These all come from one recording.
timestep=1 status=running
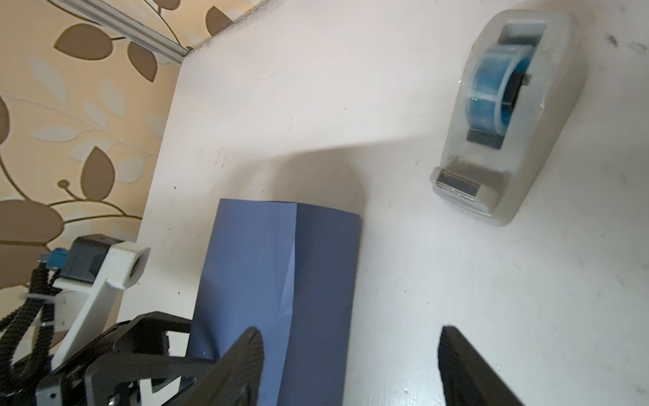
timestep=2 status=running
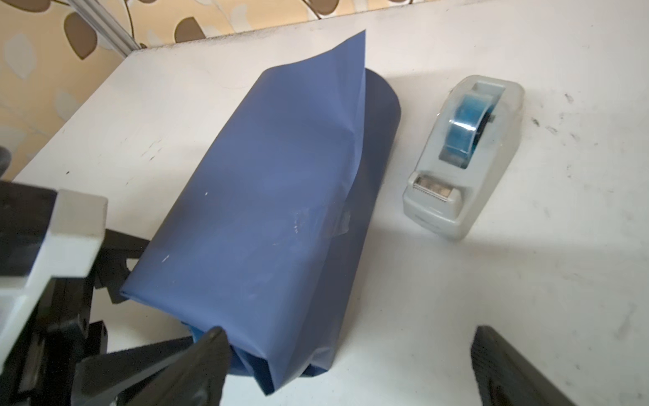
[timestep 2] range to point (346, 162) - 18 centimeters
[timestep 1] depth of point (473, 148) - 17 centimeters
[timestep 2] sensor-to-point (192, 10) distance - 56 centimeters
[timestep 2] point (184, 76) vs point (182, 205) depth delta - 30 centimeters
